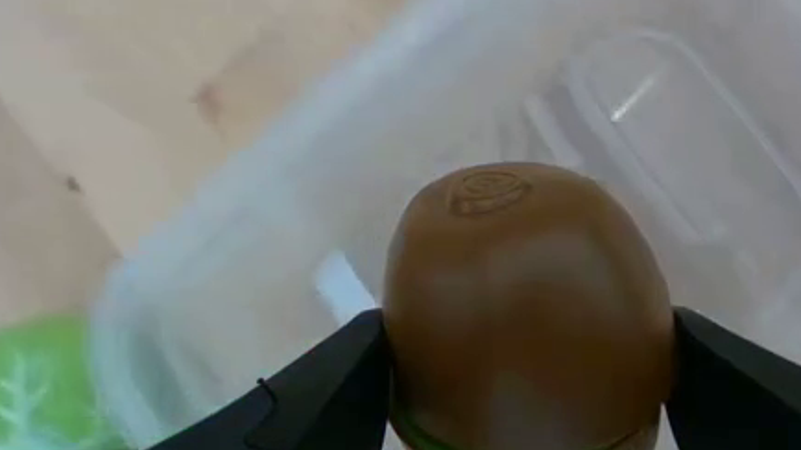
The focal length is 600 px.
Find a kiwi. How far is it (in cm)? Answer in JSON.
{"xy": [528, 340], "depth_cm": 8.0}
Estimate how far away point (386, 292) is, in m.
0.095
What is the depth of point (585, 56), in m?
0.156
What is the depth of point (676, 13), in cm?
15.3
